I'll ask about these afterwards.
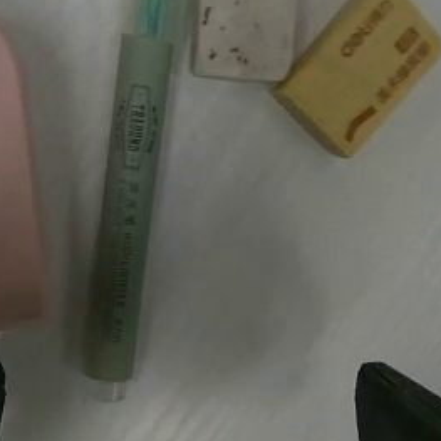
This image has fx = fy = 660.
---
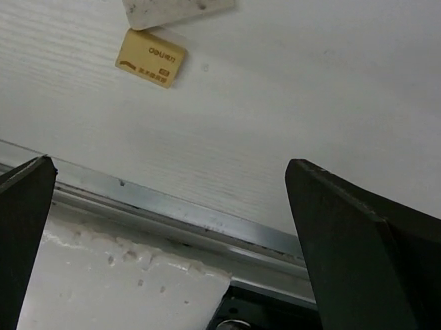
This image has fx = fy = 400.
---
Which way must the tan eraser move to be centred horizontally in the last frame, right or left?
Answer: right
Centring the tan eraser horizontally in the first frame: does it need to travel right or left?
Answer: left
